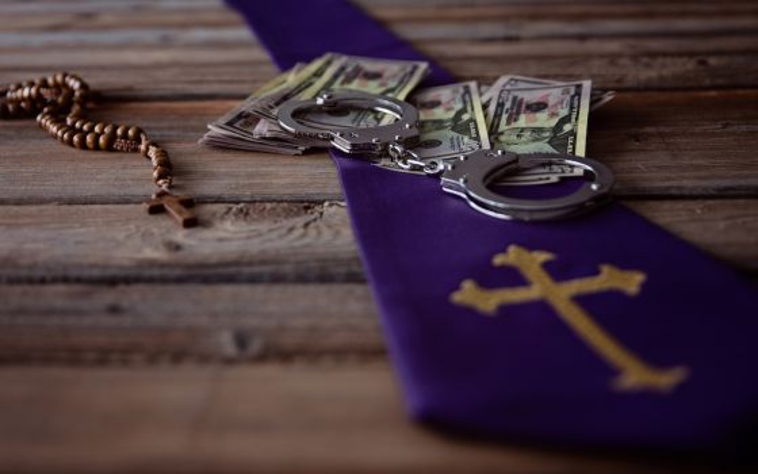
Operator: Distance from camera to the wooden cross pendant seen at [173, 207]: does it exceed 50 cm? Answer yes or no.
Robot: yes
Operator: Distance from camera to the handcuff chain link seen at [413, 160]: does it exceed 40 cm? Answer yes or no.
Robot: yes
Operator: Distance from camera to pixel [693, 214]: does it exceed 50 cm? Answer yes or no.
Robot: yes
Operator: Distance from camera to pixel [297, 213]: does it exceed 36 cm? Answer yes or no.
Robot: yes
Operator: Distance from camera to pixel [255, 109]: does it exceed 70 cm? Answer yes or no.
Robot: yes
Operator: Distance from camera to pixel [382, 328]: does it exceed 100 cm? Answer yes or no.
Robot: no
